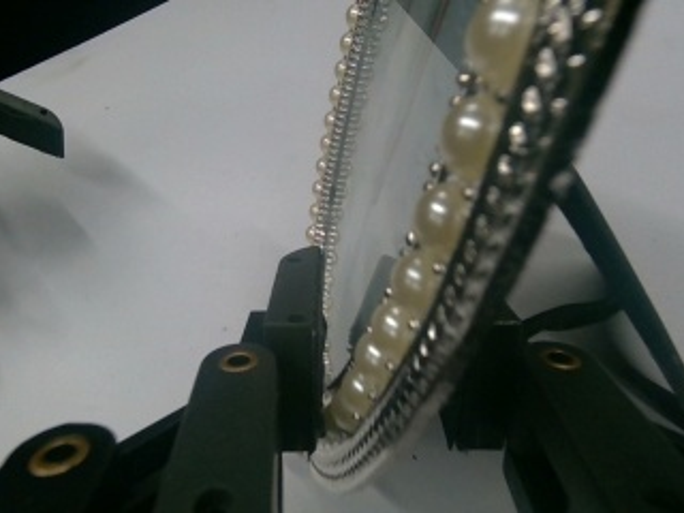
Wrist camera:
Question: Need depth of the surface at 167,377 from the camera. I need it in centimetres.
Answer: The depth is 17.3 cm.

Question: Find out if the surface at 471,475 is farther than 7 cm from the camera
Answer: yes

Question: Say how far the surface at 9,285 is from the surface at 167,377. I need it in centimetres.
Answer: Best guess: 11.3 cm.

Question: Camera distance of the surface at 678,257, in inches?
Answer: Its depth is about 6.6 in.

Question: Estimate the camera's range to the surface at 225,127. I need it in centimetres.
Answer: 28.3 cm.

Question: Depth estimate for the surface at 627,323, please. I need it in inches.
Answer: Estimated at 6.1 in.

